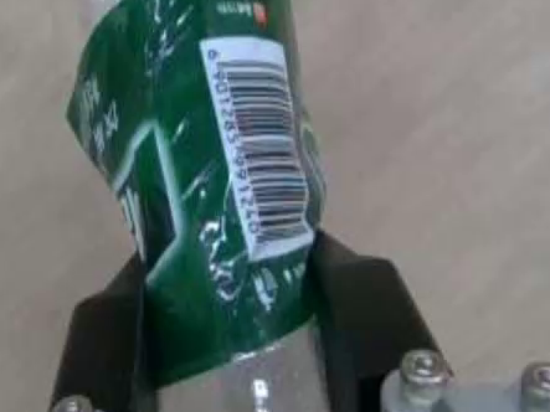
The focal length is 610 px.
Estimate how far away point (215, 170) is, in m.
0.11
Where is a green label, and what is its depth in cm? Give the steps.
Location: (188, 114)
Edges: (117, 196), (310, 129)
Span in pixels = sqrt((310 - 117)^2 + (196 - 129)^2) = 204 px
Real span ≈ 4.1 cm
Depth = focal length * real span / span in pixels = 610 * 4.1 / 204 = 12.3 cm
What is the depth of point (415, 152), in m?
0.22
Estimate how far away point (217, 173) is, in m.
0.11
